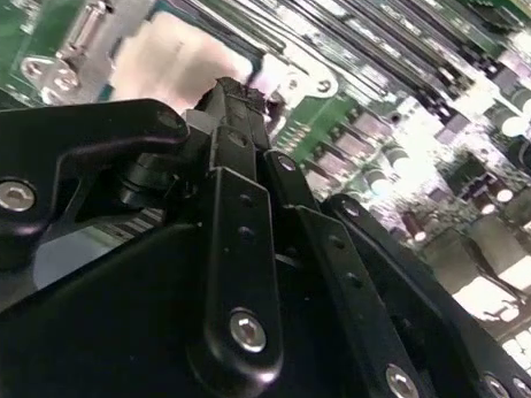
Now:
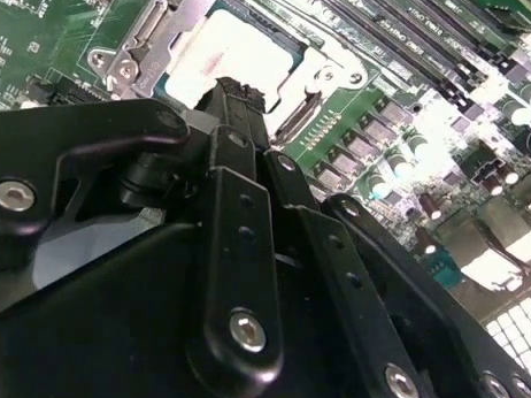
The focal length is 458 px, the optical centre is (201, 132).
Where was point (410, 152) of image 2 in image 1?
[390, 167]
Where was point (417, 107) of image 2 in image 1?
[396, 117]
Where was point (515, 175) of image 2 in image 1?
[508, 192]
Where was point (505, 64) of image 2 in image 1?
[492, 69]
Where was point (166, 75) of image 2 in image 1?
[108, 86]
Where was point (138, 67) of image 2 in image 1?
[77, 77]
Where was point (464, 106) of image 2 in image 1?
[448, 116]
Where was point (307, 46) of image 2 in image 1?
[265, 51]
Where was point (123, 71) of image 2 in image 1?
[61, 83]
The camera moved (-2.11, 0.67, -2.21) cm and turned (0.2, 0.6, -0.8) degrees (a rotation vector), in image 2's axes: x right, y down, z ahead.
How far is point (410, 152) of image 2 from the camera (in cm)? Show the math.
Match in image 1: (390, 167)
Lens distortion: small
Corrected for the turn = (390, 167) rotated by (-0.2, -0.6, 0.8) degrees = (384, 171)
Parallax in x = 384 − 410 = -26 px
Pixels from centre = 384 − 201 = 183 px
Depth = (focal length × move right − pixels from centre × move ahead) ÷ parallax = (458 × (-2.11) − 183 × (-2.21)) ÷ (-26) = (-966.38 − (-404.43)) ÷ (-26) = -561.95 ÷ (-26) = 21.6 cm
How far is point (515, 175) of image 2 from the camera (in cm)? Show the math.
Match in image 1: (508, 192)
Lens distortion: small
Corrected for the turn = (508, 192) rotated by (-0.2, -0.6, 0.8) degrees = (500, 197)
Parallax in y = 197 − 175 = 22 px
Pixels from centre = 197 − 132 = 65 px
Depth = (focal length × move down − pixels from centre × move ahead) ÷ parallax = (458 × 0.67 − 65 × (-2.21)) ÷ 22 = (306.86 − (-143.65)) ÷ 22 = 450.51 ÷ 22 = 20.5 cm
